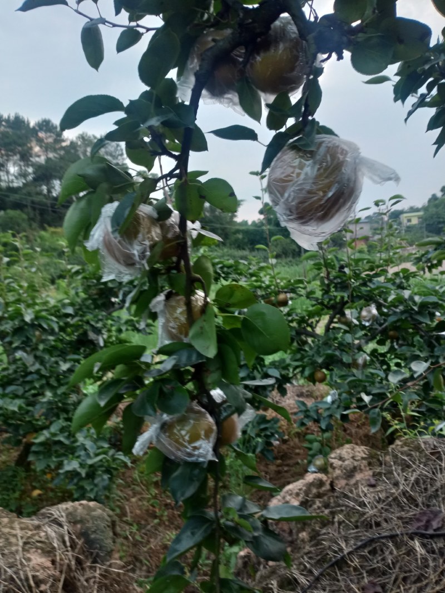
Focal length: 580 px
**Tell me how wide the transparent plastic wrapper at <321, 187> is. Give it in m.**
approximately 0.107 metres

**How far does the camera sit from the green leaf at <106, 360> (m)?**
approximately 0.647 metres

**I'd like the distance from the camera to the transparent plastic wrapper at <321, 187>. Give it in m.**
approximately 0.660 metres

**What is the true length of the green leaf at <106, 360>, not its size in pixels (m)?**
approximately 0.096 metres

